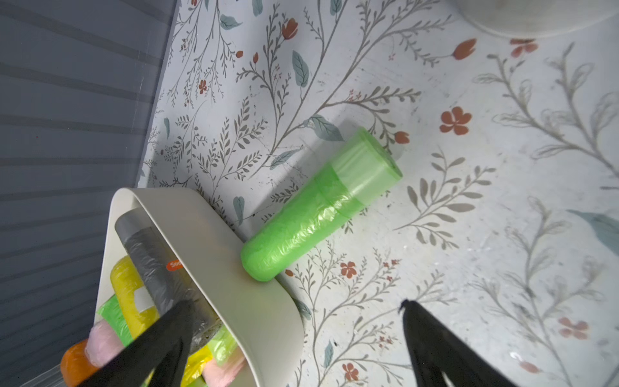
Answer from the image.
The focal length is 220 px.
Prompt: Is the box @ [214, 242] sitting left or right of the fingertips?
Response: left

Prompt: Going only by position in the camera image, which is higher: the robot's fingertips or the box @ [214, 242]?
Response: the box @ [214, 242]

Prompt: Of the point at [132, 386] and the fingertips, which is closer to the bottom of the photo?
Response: the point at [132, 386]

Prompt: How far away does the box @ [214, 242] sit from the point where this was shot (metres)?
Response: 0.214 m

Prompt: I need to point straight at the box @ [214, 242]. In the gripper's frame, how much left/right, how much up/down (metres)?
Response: left 0.085 m / down 0.051 m

